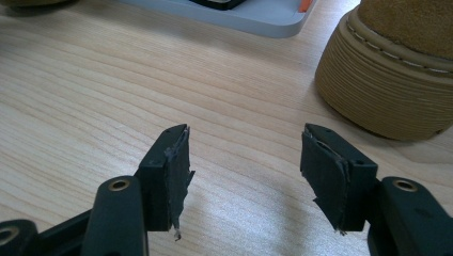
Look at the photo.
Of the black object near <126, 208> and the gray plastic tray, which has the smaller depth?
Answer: The black object.
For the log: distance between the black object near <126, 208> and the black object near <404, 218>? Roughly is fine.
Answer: ~8 centimeters.
